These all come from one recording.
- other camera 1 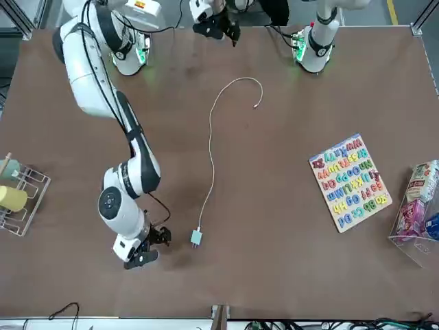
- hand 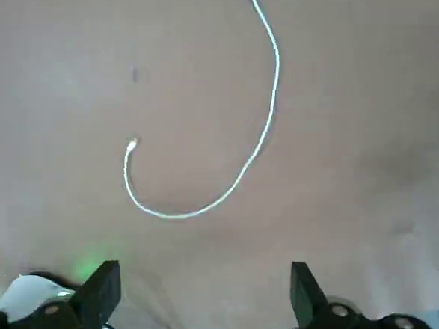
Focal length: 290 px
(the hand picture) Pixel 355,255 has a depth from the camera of 44.9 cm.
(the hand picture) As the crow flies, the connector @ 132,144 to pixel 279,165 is 22.6 cm.
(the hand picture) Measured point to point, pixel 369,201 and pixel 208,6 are 34.9 cm apart.
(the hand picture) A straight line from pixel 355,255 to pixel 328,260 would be 4.3 cm long.
